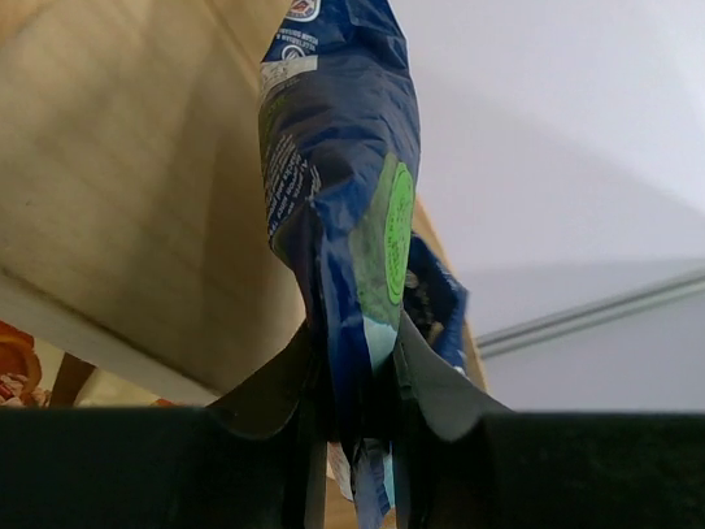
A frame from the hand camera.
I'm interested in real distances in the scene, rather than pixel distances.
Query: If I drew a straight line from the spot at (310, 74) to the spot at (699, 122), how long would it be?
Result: 54.8cm
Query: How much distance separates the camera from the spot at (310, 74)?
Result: 12.4cm
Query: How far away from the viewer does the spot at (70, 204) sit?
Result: 12.3cm
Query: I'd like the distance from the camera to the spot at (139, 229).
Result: 14.4cm
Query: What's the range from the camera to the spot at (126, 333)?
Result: 12.1cm
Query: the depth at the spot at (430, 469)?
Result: 5.9cm
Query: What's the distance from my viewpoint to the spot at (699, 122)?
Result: 51.2cm
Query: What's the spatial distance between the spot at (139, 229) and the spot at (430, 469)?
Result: 11.5cm
